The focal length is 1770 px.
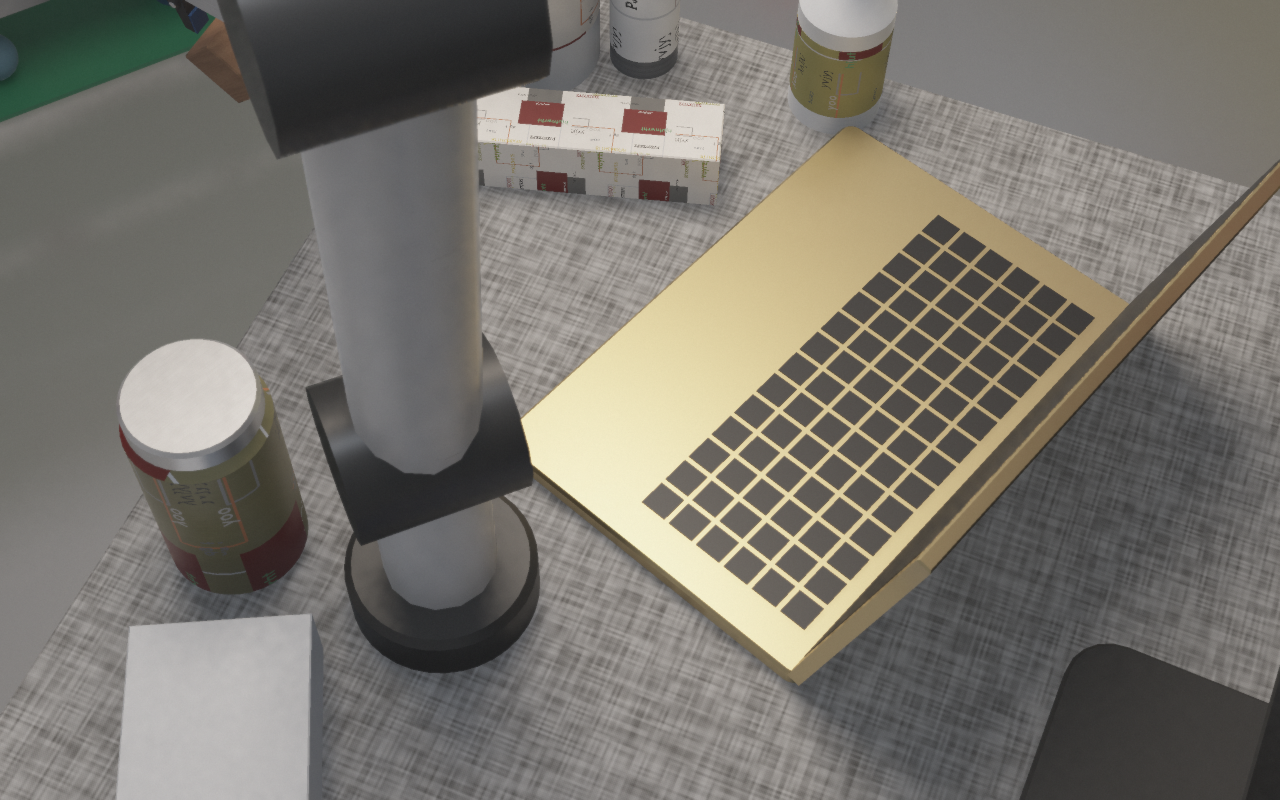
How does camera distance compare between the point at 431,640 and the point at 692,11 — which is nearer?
the point at 431,640

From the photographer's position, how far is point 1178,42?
87.06 inches

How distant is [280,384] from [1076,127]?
1.39m

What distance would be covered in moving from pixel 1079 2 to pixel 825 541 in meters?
1.51

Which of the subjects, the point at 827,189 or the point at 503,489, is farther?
the point at 827,189

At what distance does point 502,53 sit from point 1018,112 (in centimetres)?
174.3

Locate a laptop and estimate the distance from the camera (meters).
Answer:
(838, 396), 0.978 meters

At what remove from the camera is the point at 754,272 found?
102.3cm

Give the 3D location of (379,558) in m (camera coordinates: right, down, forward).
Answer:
(-0.132, 0.080, 0.894)

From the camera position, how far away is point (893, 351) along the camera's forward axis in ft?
3.26

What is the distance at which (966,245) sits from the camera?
103.5 cm

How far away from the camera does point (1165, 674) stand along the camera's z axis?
2.927 feet

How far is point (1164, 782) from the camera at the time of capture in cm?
86.1

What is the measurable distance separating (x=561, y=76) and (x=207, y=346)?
1.156 ft

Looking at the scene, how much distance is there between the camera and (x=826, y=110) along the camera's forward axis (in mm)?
1080

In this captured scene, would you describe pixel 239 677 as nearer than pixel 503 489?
No

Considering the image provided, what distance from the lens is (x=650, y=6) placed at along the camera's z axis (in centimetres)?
106.7

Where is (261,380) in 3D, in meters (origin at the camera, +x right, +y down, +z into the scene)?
(-0.181, -0.009, 0.848)
